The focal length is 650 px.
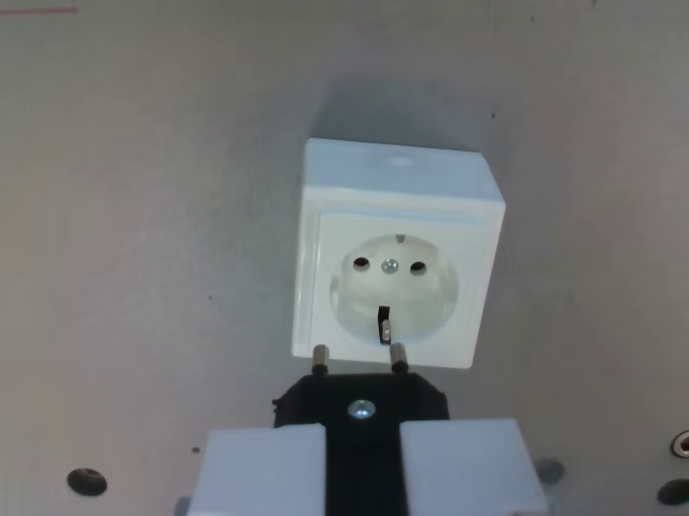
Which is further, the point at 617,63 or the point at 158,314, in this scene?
the point at 158,314

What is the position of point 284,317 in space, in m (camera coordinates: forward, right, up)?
(0.262, -0.026, -0.022)

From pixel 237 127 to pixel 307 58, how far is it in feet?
0.112

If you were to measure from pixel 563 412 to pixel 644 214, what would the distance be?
0.095 m

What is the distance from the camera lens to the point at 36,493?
0.304 metres

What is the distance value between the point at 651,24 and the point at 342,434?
0.180m

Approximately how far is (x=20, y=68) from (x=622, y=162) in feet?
0.693

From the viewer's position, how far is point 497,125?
229 millimetres

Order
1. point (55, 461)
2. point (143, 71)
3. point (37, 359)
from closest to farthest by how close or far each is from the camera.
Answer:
1. point (143, 71)
2. point (37, 359)
3. point (55, 461)

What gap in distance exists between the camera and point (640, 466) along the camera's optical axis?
0.302m

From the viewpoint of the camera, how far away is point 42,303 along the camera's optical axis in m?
0.259

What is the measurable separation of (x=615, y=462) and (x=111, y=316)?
0.232 m

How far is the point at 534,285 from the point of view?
257mm

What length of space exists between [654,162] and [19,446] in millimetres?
288

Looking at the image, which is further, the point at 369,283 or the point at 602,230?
the point at 602,230

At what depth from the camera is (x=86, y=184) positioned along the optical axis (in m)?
0.237

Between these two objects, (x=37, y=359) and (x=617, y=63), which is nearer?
(x=617, y=63)

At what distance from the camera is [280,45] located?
216mm

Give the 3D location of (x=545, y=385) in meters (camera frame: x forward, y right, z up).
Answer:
(0.279, 0.084, -0.053)

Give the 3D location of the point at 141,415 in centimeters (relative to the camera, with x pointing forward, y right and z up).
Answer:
(28.4, -9.0, -6.7)

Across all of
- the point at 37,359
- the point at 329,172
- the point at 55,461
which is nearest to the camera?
the point at 329,172

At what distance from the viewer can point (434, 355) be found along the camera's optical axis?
0.697ft

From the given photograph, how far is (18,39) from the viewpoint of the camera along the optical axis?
0.216 metres
